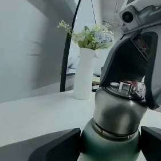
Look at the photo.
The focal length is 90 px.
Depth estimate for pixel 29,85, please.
0.789 metres
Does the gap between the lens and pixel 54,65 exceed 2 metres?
no
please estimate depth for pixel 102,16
3.267 metres
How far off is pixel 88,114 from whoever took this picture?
0.293 metres
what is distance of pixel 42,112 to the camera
0.285 metres
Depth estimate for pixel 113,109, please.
0.073 metres
